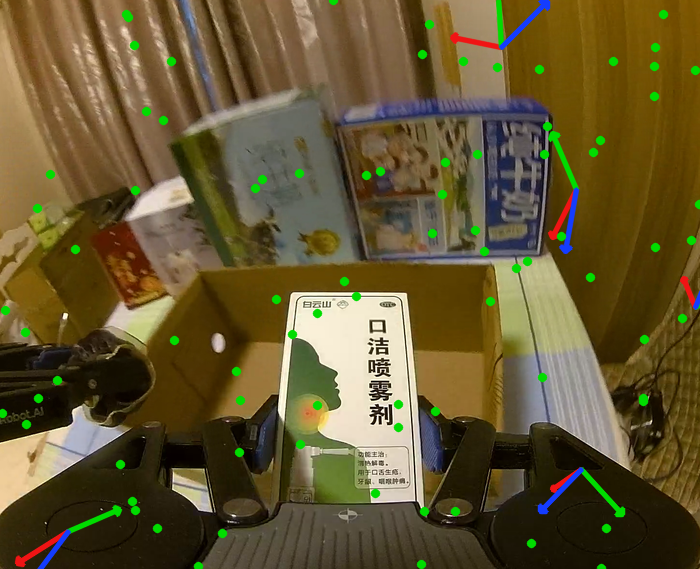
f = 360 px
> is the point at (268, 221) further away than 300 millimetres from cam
yes
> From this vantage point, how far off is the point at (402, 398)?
123 millimetres
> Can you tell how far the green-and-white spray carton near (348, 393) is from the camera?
125 millimetres
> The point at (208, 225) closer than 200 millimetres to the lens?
no
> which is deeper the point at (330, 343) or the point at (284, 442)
the point at (330, 343)
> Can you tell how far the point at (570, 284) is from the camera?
652 millimetres
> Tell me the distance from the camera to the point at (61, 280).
943 millimetres
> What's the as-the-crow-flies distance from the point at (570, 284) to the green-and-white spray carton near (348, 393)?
698 millimetres
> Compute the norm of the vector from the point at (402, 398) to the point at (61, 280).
1290 millimetres
